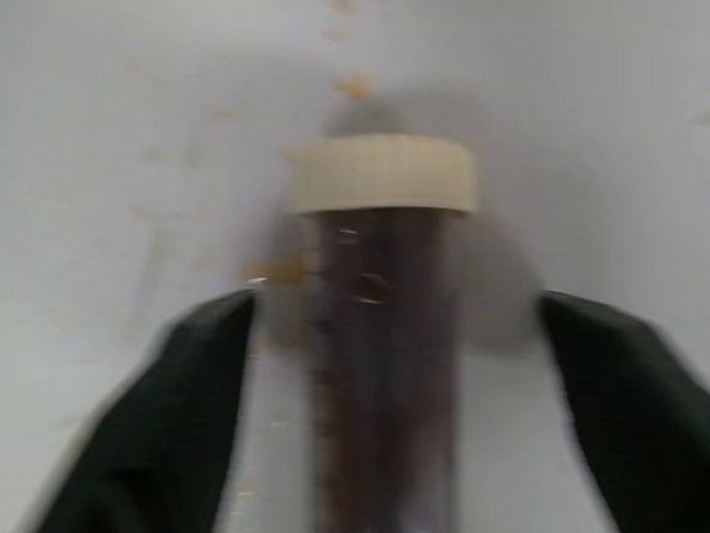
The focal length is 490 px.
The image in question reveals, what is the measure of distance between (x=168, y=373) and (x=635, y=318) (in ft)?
0.240

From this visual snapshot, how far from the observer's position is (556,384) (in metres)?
0.097

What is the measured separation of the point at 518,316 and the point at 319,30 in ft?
0.251

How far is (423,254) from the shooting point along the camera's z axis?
8.4 cm

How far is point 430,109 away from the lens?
0.349ft

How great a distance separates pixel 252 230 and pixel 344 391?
0.148 ft

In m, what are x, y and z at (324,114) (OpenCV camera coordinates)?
(-0.007, -0.034, 0.109)

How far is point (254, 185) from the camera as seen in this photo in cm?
11.0

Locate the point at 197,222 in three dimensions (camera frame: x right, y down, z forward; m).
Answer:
(-0.036, -0.010, 0.112)

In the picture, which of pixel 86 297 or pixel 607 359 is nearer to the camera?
pixel 607 359

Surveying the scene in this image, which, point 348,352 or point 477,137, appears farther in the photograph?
point 477,137

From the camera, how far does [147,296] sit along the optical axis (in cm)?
11.3

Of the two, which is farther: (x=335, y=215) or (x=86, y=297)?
(x=86, y=297)

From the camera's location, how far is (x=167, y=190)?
0.113 metres

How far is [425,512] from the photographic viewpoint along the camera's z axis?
0.279 feet

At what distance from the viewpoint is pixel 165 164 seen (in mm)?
113

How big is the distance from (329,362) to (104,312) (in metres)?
0.062

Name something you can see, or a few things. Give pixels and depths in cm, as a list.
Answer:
- brown tube (386, 379): 8.2 cm
